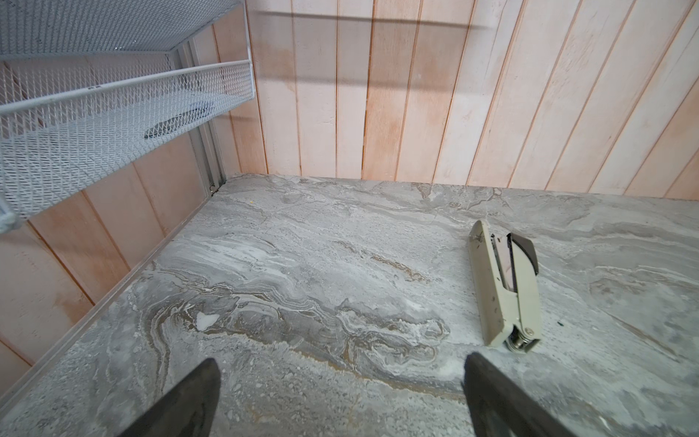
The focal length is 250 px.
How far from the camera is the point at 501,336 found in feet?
0.686

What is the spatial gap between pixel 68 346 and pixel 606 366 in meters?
0.465

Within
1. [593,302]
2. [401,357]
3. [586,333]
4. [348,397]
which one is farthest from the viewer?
[593,302]

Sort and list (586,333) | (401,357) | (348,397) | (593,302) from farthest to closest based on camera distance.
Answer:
(593,302), (586,333), (401,357), (348,397)

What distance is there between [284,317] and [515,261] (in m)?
0.249

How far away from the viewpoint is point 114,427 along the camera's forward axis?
16.2cm

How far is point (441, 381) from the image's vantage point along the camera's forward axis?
19.8 cm

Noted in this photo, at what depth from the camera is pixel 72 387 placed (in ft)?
0.590

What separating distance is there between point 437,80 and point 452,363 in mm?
385

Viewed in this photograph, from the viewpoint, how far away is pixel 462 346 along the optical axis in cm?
22.1

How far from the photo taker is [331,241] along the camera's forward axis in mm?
331

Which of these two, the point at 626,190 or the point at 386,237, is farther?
the point at 626,190

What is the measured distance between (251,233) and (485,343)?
0.963 feet

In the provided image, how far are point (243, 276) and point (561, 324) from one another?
0.329m

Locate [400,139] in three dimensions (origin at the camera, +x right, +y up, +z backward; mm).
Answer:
(91, 133, -458)

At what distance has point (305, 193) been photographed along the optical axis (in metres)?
0.428

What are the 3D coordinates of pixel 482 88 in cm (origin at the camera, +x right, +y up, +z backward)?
(21.4, 19.7, -41.7)

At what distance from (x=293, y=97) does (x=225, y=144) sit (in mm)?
160

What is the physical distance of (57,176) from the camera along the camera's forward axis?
0.143 m

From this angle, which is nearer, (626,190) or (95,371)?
(95,371)

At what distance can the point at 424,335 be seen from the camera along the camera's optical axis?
0.228 m

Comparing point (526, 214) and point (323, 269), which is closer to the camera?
point (323, 269)

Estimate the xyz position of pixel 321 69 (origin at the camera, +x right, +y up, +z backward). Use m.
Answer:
(-0.046, 0.227, -0.411)
